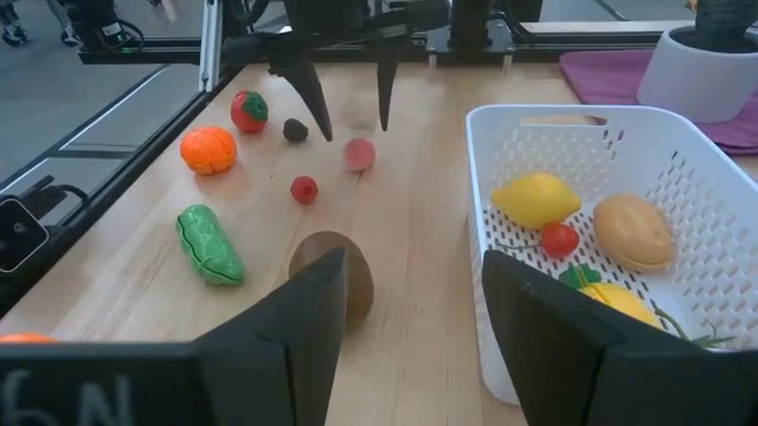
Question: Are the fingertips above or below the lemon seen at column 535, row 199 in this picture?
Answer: In the picture, the fingertips are below the lemon seen at column 535, row 199.

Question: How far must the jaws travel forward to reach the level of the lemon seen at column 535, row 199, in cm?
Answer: Roughly 17.5 centimeters ahead of the tips.

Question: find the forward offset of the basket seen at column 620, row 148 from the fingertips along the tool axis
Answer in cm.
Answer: The basket seen at column 620, row 148: 19.4 centimeters.

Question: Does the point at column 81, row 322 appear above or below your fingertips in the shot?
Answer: The point at column 81, row 322 appears below the fingertips in the shot.

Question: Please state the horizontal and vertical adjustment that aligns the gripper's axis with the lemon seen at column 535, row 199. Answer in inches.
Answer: The gripper should go 4.2 inches to the right and 1.5 inches down.

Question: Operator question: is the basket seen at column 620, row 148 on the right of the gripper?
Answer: yes

